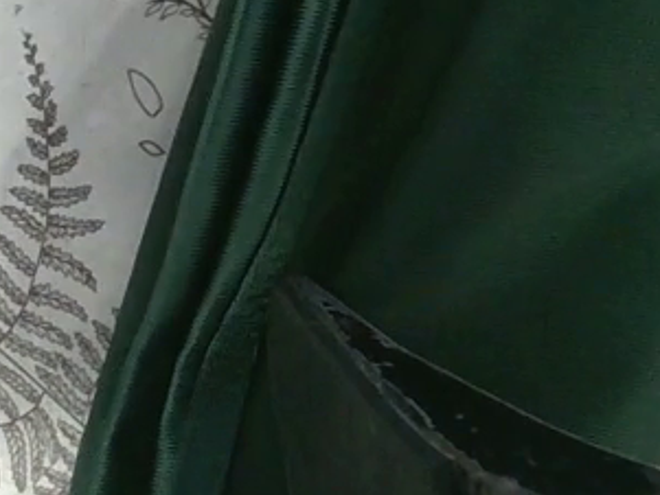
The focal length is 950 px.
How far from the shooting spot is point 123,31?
15.0 centimetres

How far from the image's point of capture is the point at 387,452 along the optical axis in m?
0.089

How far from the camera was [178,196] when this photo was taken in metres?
0.148

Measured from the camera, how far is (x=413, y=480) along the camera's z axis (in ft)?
0.269

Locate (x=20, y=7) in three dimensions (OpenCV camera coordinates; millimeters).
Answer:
(-51, -40, 149)

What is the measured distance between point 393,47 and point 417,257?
3.2 cm

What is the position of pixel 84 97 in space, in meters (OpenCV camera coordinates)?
(-0.041, -0.025, 0.153)

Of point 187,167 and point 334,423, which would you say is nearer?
point 334,423

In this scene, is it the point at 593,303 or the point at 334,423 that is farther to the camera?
the point at 593,303

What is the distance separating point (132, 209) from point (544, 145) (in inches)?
2.54

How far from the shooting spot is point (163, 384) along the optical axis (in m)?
0.151

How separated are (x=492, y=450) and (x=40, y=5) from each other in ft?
0.342

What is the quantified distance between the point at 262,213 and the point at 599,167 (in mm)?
48

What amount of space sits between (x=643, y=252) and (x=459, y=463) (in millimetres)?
79

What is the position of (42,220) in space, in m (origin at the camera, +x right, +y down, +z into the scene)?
(-0.049, -0.005, 0.158)

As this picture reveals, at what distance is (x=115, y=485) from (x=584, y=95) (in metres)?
0.093

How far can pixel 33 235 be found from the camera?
159 millimetres

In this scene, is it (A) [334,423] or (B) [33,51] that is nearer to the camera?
(A) [334,423]

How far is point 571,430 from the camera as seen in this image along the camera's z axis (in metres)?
0.155

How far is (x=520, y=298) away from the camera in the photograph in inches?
5.97

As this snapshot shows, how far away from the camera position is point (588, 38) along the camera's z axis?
0.143 m
